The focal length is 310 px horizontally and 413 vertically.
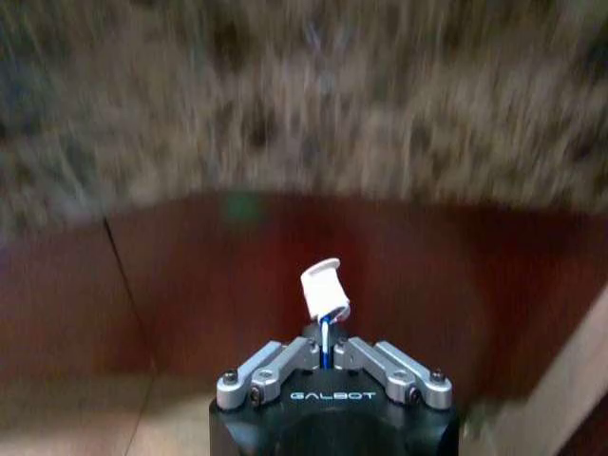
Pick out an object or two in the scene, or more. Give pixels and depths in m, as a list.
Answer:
- white-and-blue toothpaste tube [323, 290]: 0.209 m

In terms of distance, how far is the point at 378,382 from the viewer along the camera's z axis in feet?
0.432

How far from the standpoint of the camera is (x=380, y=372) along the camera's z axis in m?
0.133

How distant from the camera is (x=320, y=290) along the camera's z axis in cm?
21.0

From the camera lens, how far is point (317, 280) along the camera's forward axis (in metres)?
0.215

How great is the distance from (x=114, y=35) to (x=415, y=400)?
13.23 inches

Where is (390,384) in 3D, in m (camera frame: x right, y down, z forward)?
(0.033, 0.044, 0.121)

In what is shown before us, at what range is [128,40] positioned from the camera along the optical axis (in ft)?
0.948

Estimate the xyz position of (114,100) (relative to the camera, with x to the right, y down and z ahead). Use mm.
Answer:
(-198, -103, 316)

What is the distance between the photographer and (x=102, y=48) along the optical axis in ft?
0.962

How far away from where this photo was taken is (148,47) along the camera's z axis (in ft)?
0.961

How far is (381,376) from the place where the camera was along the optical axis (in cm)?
13.2
